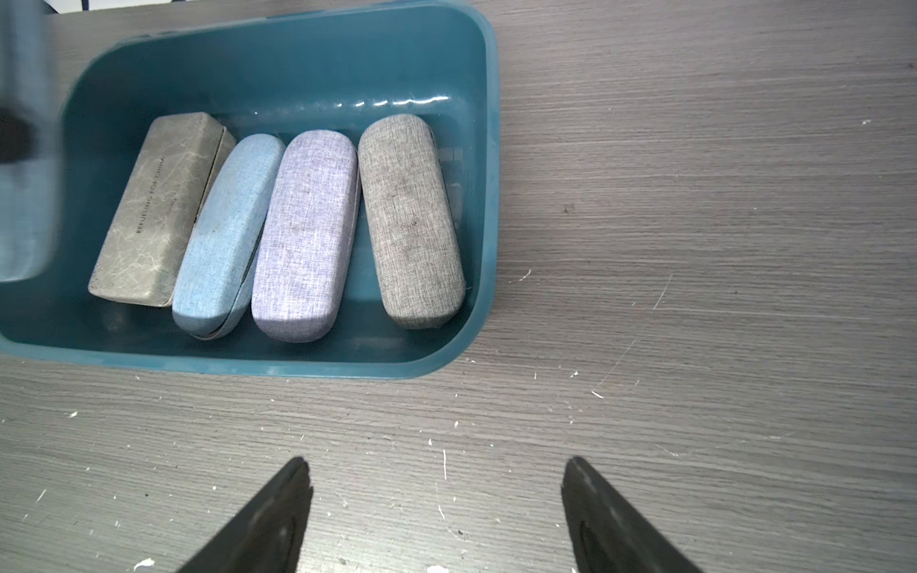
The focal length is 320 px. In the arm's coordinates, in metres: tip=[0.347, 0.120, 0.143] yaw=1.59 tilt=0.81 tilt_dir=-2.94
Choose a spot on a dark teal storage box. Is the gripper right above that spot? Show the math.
Dark teal storage box: at (284, 76)
Going straight down, the gripper lands at: (484, 435)
Offset right in the picture ≈ -0.161 m
Offset up in the picture ≈ 0.268 m
Picture right, in the arm's axes = (cos(yaw), sin(yaw)) = (cos(1.59), sin(1.59)) = (-0.019, 1.000)
Picture up, in the arm's axes = (-sin(yaw), cos(yaw)) = (-1.000, -0.019)
Move = offset right × picture right + offset up × picture up = -0.161 × (-0.019, 1.000) + 0.268 × (-1.000, -0.019) = (-0.265, -0.166) m
New position = tip + move = (0.347, 0.120) + (-0.265, -0.166) = (0.082, -0.046) m
Distance to move = √((-0.265)² + (-0.166)²) = 0.313 m
Lined up (within 0.02 m)? 0.313 ≥ 0.02, so no
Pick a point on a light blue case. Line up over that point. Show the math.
Light blue case: at (215, 281)
Going straight down, the gripper lands at: (484, 435)
Offset right in the picture ≈ -0.177 m
Offset up in the picture ≈ 0.091 m
Picture right, in the arm's axes = (cos(yaw), sin(yaw)) = (cos(1.59), sin(1.59)) = (-0.019, 1.000)
Picture up, in the arm's axes = (-sin(yaw), cos(yaw)) = (-1.000, -0.019)
Move = offset right × picture right + offset up × picture up = -0.177 × (-0.019, 1.000) + 0.091 × (-1.000, -0.019) = (-0.088, -0.179) m
New position = tip + move = (0.347, 0.120) + (-0.088, -0.179) = (0.259, -0.059) m
Distance to move = √((-0.088)² + (-0.179)²) = 0.199 m
Already lined up (within 0.02 m)? 0.199 ≥ 0.02, so no
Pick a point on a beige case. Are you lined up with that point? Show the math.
Beige case: at (186, 148)
Going straight down, the gripper lands at: (484, 435)
Offset right in the picture ≈ -0.227 m
Offset up in the picture ≈ 0.197 m
Picture right, in the arm's axes = (cos(yaw), sin(yaw)) = (cos(1.59), sin(1.59)) = (-0.019, 1.000)
Picture up, in the arm's axes = (-sin(yaw), cos(yaw)) = (-1.000, -0.019)
Move = offset right × picture right + offset up × picture up = -0.227 × (-0.019, 1.000) + 0.197 × (-1.000, -0.019) = (-0.193, -0.231) m
New position = tip + move = (0.347, 0.120) + (-0.193, -0.231) = (0.154, -0.111) m
Distance to move = √((-0.193)² + (-0.231)²) = 0.301 m
Lined up (within 0.02 m)? 0.301 ≥ 0.02, so no
